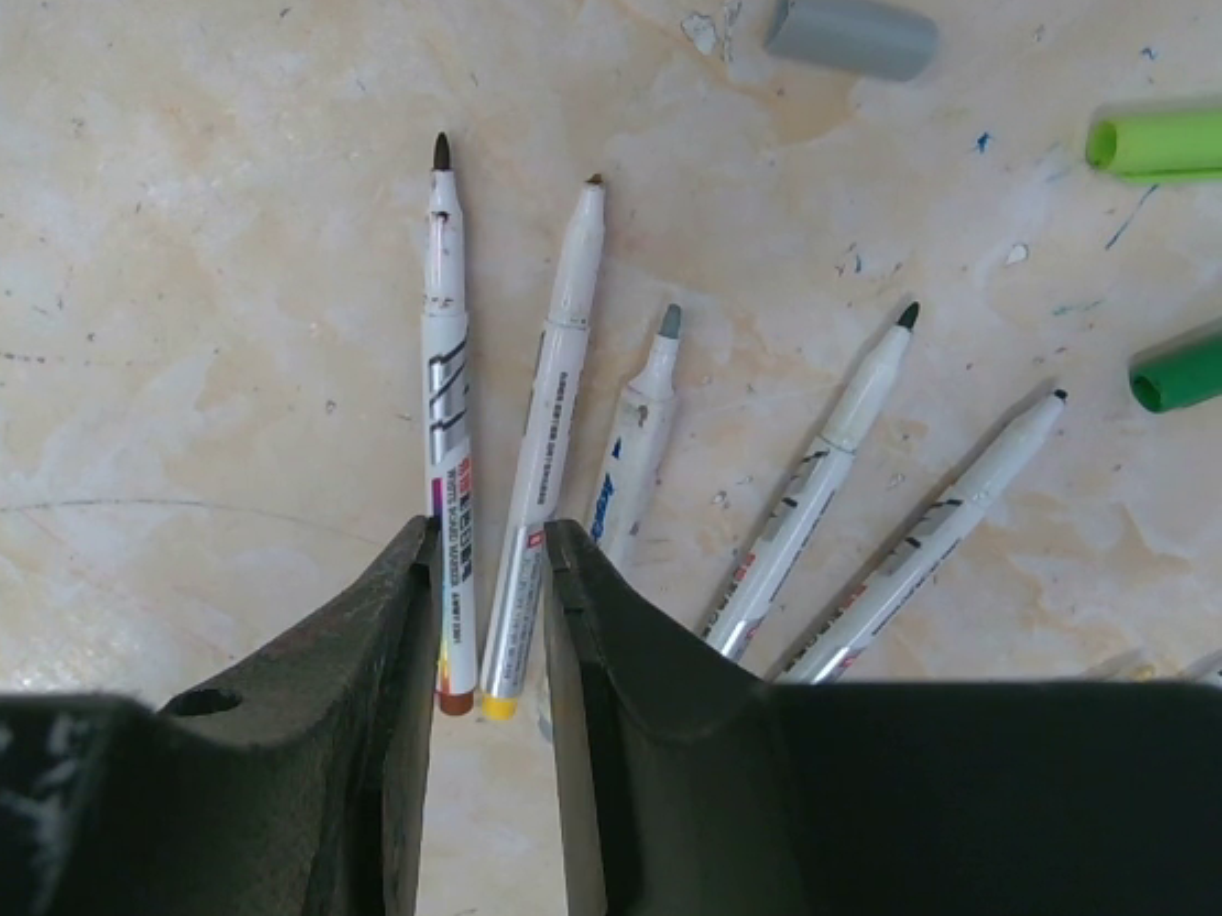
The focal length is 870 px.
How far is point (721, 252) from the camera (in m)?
0.184
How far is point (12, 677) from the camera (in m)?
0.216
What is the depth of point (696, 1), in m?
0.169
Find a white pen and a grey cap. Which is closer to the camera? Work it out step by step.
White pen: pixel (961, 511), depth ≈ 19.6 cm
Grey cap: pixel (853, 34), depth ≈ 16.1 cm
Depths: 16.1 < 19.6
Closer to the camera: grey cap
